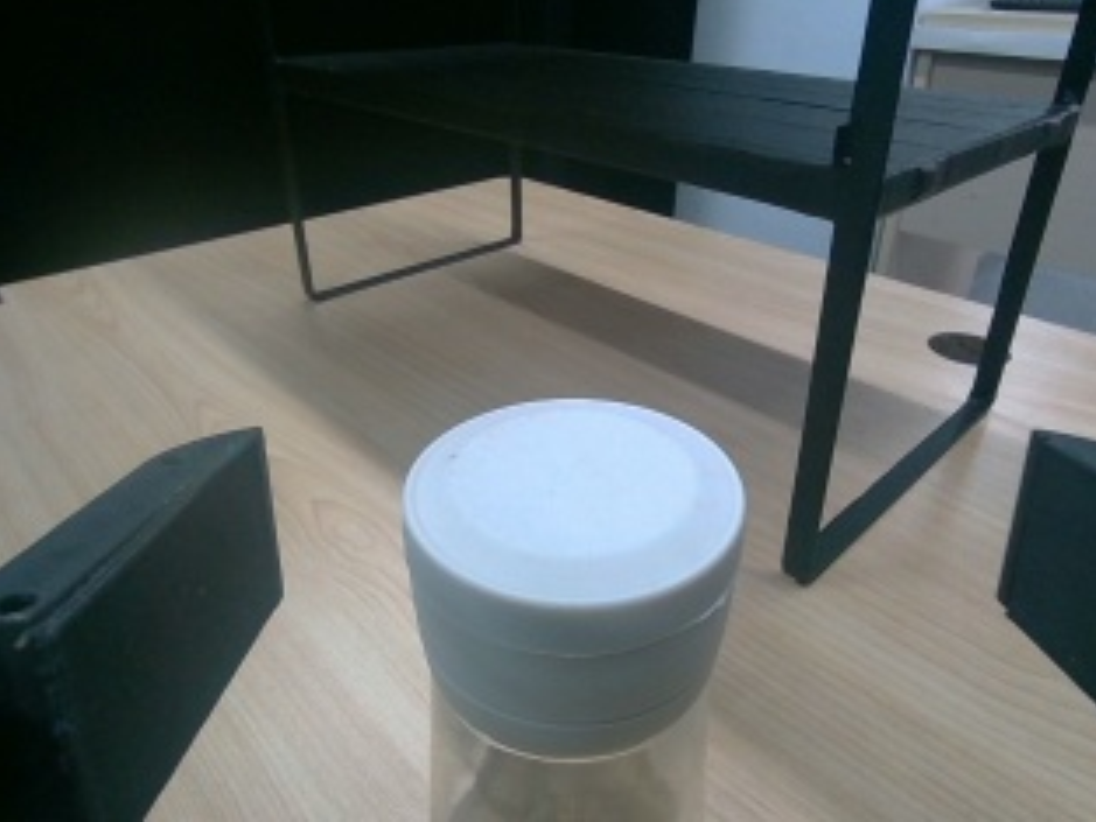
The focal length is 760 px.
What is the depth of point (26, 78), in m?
1.086
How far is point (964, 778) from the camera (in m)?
0.253
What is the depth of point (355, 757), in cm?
25.6
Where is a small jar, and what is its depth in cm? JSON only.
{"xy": [572, 575], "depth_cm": 12.0}
